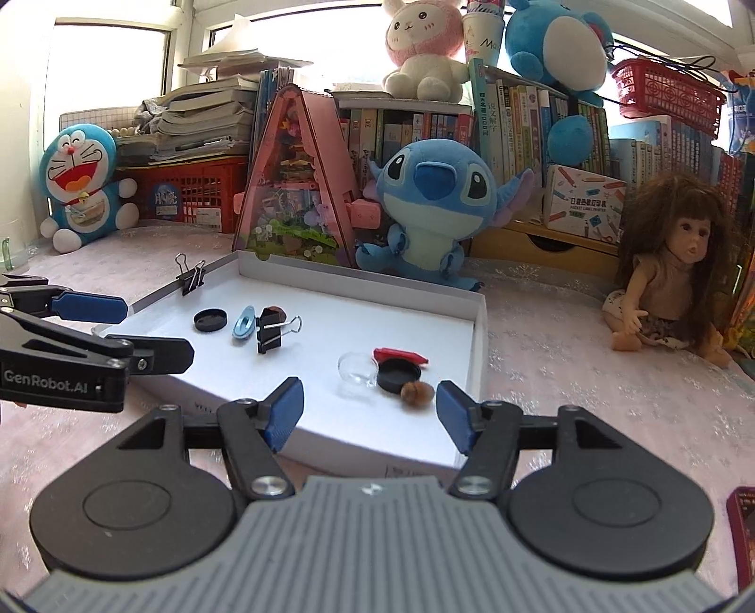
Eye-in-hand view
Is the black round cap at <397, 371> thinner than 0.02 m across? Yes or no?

No.

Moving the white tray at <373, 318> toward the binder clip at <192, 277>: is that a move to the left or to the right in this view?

Left.

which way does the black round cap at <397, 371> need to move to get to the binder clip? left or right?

Left.

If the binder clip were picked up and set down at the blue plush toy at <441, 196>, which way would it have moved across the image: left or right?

Right.

